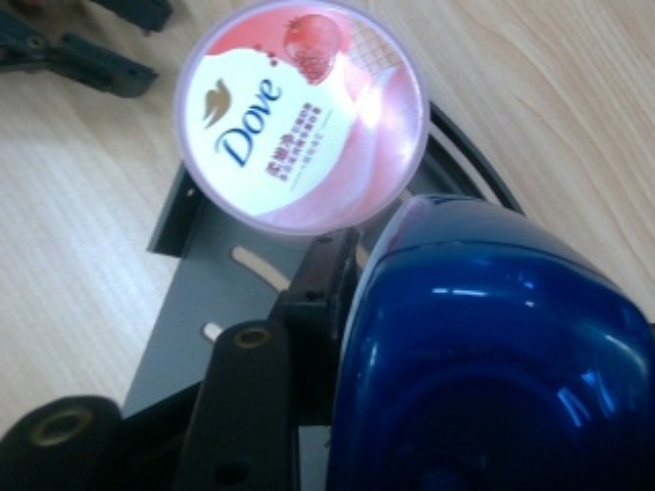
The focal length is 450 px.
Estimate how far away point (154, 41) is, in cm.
23.8
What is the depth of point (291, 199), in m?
0.165
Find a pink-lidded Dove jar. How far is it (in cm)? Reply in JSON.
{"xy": [303, 99], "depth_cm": 16.9}
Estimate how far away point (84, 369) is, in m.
0.217
